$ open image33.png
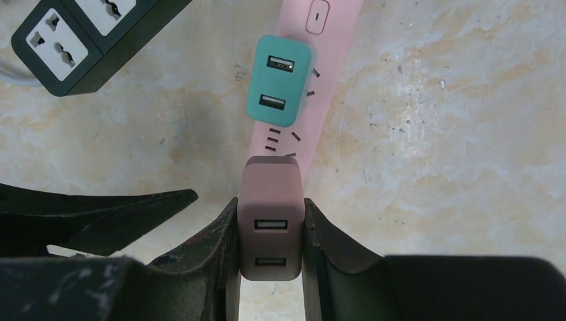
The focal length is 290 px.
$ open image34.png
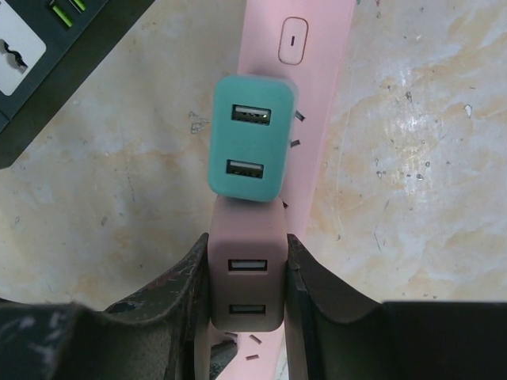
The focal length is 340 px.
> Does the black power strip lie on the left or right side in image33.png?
left
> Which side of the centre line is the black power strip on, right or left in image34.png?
left
